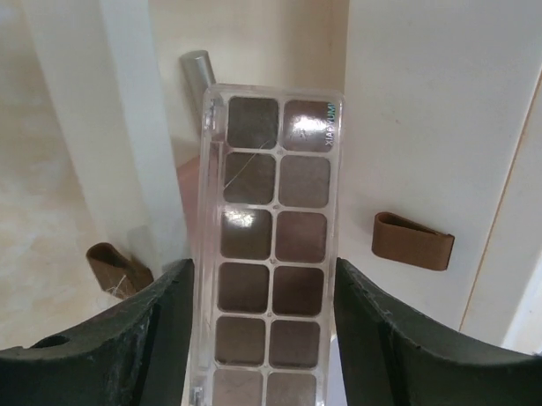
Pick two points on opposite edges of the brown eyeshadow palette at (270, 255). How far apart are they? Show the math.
True size: about 5.1 cm
Endpoints: (196, 252), (335, 258)
Size in pixels = sqrt((335 - 196)^2 + (258 - 252)^2) = 139 px
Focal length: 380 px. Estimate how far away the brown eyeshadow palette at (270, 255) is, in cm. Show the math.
Distance from the camera = focal length * true size / size in pixels = 380 * 5.1 / 139 = 13.9 cm
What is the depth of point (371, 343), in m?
0.092
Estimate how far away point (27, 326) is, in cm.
26.7
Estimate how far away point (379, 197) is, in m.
0.189
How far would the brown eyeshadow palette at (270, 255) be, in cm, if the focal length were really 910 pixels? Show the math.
Distance from the camera = focal length * true size / size in pixels = 910 * 5.1 / 139 = 33.4 cm
